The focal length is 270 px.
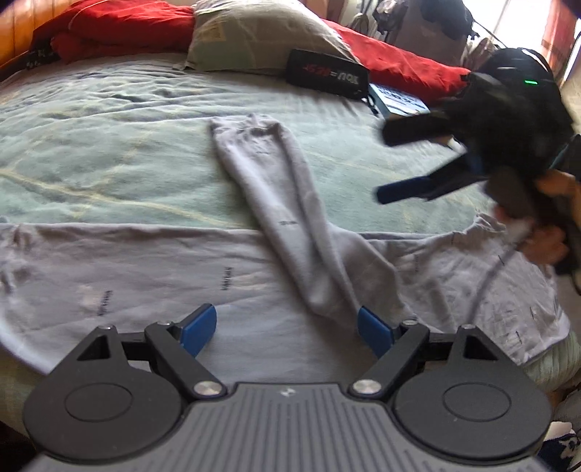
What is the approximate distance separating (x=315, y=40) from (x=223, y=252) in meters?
0.60

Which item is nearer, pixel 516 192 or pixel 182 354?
pixel 182 354

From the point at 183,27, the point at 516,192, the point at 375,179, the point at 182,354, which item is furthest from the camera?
the point at 183,27

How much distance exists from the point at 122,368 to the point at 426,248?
0.27 metres

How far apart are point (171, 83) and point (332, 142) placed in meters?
0.32

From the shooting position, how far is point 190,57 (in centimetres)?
47.5

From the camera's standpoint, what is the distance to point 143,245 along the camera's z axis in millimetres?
172

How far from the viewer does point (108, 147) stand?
24.1cm

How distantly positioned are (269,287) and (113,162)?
0.682ft

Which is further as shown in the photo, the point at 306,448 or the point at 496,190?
the point at 496,190

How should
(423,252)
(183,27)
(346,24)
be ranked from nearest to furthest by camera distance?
(423,252) < (183,27) < (346,24)

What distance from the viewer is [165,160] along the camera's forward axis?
0.816 ft

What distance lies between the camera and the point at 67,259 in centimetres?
14.8

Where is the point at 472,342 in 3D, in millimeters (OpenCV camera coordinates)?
(64, 34, 73)

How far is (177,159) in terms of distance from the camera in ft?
0.84

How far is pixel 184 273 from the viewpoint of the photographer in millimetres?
171

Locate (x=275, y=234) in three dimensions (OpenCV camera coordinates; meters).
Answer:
(-0.009, -0.008, 0.207)

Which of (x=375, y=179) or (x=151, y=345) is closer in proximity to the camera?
(x=151, y=345)

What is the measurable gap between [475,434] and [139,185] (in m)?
0.27

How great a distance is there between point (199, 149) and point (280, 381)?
0.24 metres

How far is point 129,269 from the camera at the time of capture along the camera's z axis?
6.30 inches

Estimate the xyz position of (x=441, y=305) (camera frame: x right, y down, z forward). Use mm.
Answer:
(139, 54, 212)

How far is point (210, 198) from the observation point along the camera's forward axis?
22.9cm
